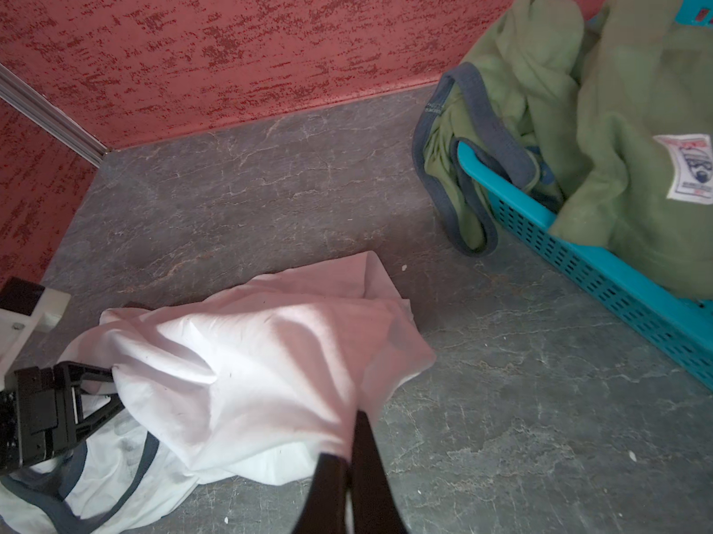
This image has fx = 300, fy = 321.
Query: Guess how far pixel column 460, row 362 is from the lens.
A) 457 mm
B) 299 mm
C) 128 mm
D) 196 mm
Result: B) 299 mm
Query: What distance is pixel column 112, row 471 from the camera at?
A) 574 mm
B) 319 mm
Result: B) 319 mm
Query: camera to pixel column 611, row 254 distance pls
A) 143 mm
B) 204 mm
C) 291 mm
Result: B) 204 mm
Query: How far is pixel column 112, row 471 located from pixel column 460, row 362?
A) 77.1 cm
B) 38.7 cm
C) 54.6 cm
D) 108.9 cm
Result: B) 38.7 cm
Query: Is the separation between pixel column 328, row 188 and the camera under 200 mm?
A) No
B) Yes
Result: A) No
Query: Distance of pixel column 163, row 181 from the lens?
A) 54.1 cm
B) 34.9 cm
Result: A) 54.1 cm
